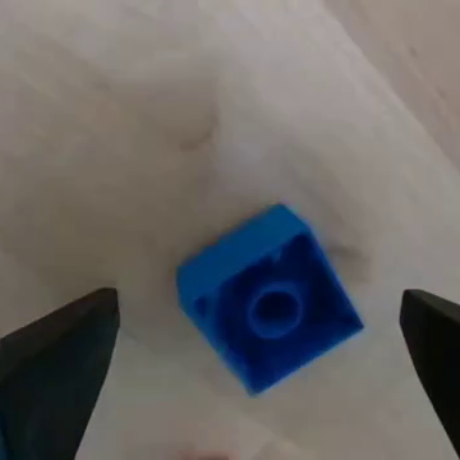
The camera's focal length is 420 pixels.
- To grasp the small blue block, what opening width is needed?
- About 1.2 inches across.
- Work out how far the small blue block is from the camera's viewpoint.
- Estimated at 3.8 inches.
